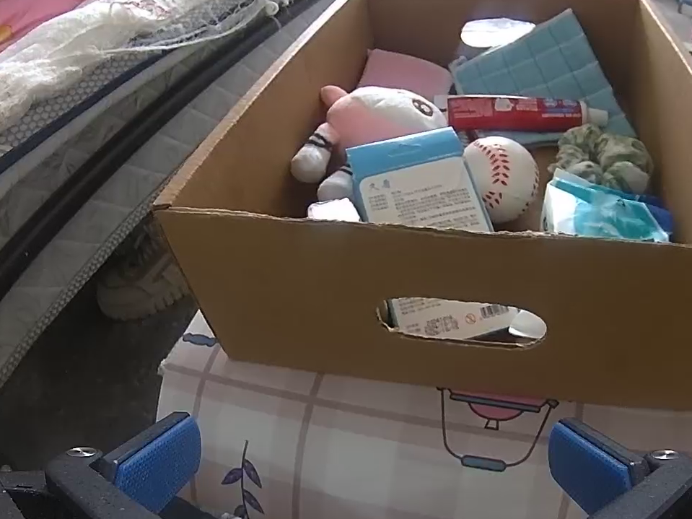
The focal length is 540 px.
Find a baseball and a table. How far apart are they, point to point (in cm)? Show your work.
Baseball: pixel (508, 173), depth ≈ 31.8 cm
Table: pixel (373, 467), depth ≈ 26.6 cm
Offset in the image plane ≈ 18.1 cm
Depth offset = 31.8 − 26.6 = 5.2 cm
Total distance = √(offset in the image plane² + depth offset²) = √(18.1² + 5.2²) = 18.8 cm
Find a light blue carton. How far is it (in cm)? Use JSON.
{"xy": [421, 181], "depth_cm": 29.9}
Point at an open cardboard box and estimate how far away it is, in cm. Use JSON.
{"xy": [474, 286], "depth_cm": 21.6}
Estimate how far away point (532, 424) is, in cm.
25.9
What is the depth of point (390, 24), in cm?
48.2
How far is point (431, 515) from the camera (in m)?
0.250
